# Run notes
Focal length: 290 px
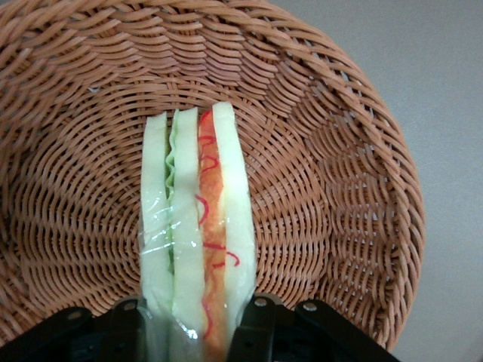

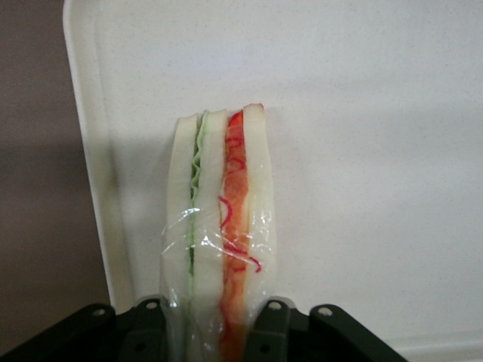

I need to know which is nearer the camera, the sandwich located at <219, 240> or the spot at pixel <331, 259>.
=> sandwich located at <219, 240>
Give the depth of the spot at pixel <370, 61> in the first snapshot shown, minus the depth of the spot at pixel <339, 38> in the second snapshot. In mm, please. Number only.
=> 33
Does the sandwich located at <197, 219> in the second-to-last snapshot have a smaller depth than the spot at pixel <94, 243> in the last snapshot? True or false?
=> True.
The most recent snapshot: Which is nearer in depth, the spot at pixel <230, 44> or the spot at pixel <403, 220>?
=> spot at pixel <230, 44>
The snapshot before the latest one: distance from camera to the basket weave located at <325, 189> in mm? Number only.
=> 200
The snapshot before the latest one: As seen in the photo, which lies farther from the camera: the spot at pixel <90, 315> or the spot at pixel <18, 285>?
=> spot at pixel <18, 285>
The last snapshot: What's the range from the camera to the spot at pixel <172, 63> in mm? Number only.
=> 159
